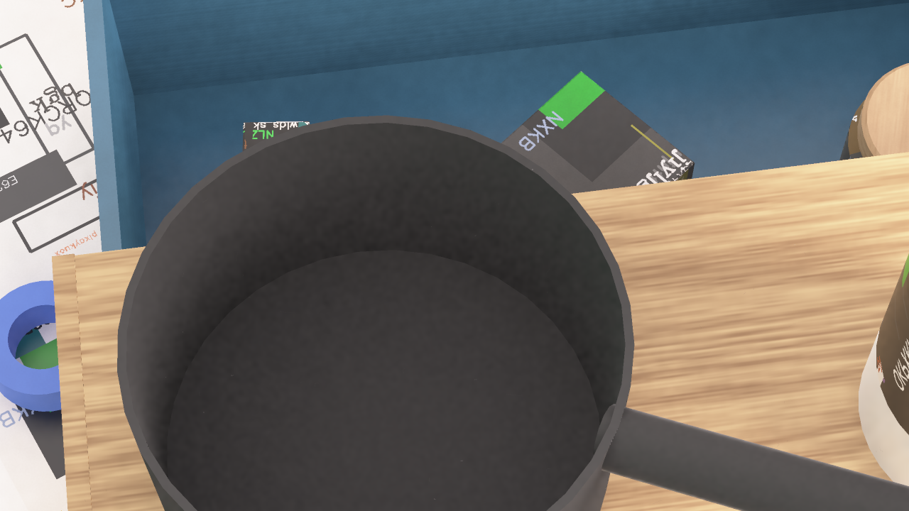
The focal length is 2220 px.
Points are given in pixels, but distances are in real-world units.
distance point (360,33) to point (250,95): 64 mm.
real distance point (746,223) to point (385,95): 262 mm.
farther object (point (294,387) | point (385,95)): Point (385,95).
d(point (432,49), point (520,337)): 270 mm.
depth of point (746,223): 857 mm.
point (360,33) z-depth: 1045 mm.
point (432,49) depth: 1066 mm.
